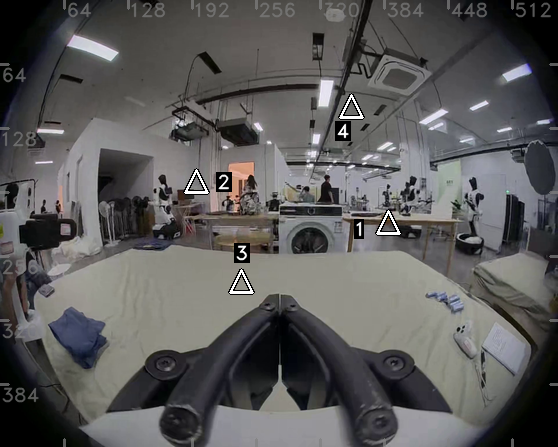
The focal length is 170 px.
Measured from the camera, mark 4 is 18.9 feet away.
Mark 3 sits 2.2 feet from the camera.
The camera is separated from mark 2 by 19.2 feet.
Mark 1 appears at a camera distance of 4.5 feet.
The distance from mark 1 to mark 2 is 21.1 feet.
